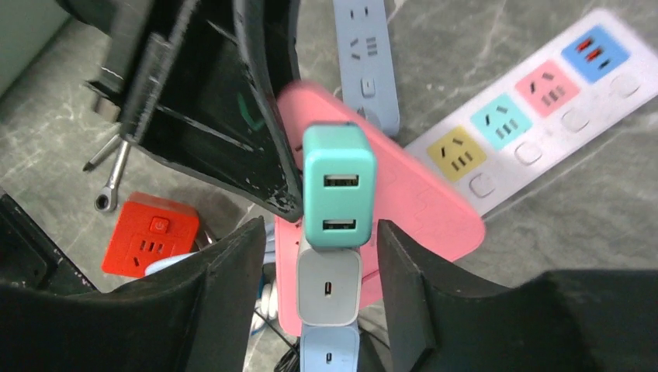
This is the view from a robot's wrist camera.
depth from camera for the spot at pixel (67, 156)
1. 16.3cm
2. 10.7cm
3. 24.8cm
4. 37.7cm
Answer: 4
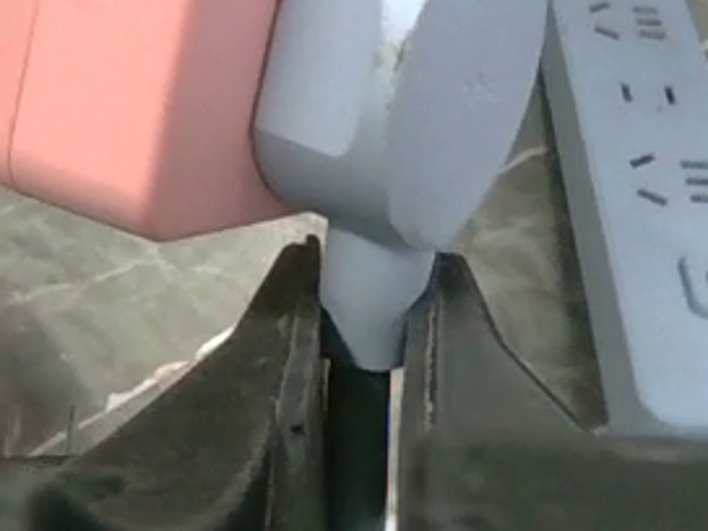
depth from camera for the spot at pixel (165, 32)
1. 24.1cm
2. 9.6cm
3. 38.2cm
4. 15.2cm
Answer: 2
